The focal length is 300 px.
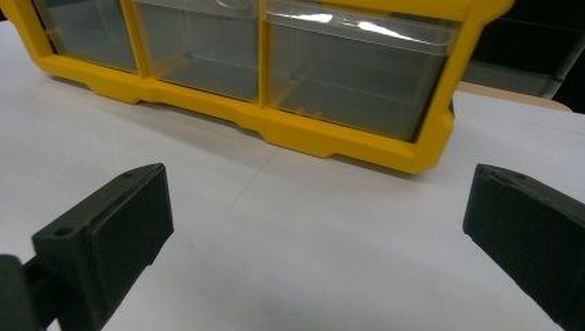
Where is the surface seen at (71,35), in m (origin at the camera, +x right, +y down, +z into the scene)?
(-0.212, -0.125, 0.286)

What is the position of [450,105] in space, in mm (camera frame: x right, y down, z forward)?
(103, -39, 193)

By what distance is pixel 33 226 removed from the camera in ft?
0.569

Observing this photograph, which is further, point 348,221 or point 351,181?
point 351,181

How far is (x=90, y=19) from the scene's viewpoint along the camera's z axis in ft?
0.869

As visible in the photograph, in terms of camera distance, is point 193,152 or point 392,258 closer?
point 392,258

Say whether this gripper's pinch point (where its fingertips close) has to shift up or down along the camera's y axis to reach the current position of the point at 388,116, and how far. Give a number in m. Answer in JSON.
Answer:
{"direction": "up", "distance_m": 0.041}

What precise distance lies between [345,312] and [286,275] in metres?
0.035

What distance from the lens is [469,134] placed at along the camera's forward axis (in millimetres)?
281

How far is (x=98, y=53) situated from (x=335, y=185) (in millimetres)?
257

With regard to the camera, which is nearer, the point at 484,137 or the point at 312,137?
the point at 312,137

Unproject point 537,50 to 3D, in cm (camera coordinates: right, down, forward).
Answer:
(91.4, -42.8, 110.8)

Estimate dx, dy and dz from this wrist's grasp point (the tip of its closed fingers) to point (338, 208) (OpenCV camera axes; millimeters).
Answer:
(22, 23, 88)

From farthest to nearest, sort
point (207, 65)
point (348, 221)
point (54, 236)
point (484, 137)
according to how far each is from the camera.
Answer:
point (484, 137)
point (207, 65)
point (348, 221)
point (54, 236)

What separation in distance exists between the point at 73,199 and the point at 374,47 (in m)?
0.215

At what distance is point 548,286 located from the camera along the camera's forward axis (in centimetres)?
6.8

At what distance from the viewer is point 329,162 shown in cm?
23.7

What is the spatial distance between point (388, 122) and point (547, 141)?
0.599 ft

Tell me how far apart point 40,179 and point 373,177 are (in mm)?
234

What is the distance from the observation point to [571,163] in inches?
9.99

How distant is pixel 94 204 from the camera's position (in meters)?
0.066

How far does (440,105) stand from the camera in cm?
18.3

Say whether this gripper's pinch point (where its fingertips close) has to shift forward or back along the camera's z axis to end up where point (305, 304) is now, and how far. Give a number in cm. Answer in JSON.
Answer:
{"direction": "forward", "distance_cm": 3.7}

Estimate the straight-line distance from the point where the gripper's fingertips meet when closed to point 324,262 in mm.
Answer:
74

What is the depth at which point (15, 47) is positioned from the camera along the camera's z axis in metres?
0.380

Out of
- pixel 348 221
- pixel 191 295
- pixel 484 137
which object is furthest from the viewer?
pixel 484 137

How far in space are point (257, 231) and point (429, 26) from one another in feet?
0.502
